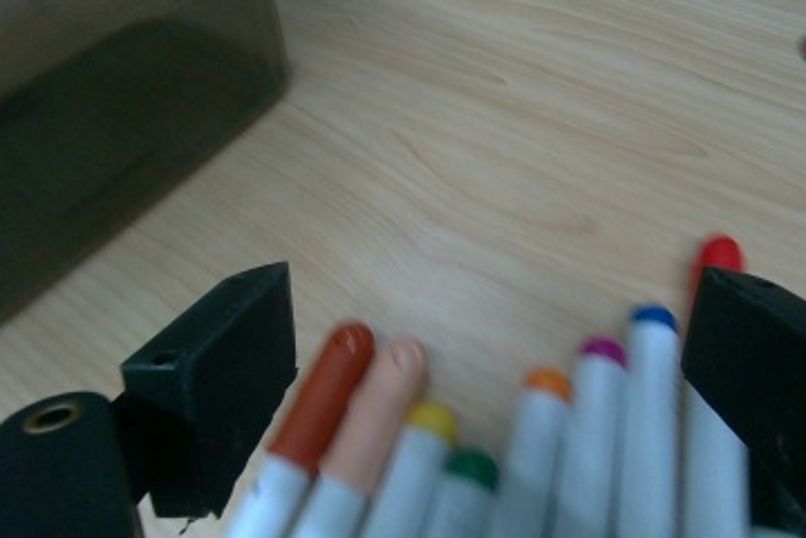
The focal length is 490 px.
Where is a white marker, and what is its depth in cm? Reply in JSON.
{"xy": [587, 460], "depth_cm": 13.3}
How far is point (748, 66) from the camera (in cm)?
23.9
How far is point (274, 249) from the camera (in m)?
0.191
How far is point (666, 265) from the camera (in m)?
0.181
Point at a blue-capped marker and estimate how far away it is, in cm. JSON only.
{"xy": [636, 507], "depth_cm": 12.6}
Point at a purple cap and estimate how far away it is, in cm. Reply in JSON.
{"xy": [601, 346], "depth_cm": 15.1}
